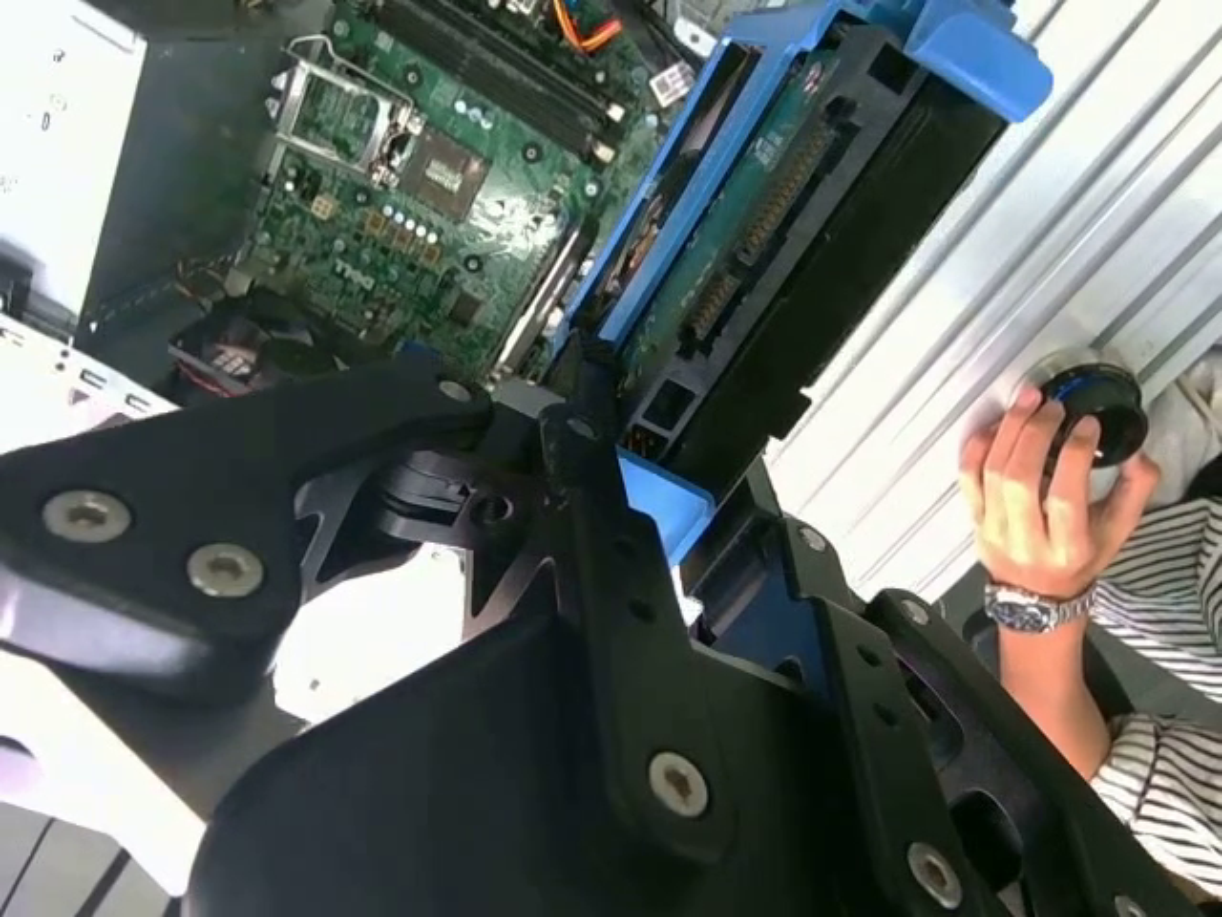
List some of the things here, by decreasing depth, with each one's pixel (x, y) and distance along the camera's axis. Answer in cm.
1. silver wristwatch: [1012, 608], 54.7 cm
2. green circuit board: [447, 258], 46.3 cm
3. green circuit board: [778, 165], 11.3 cm

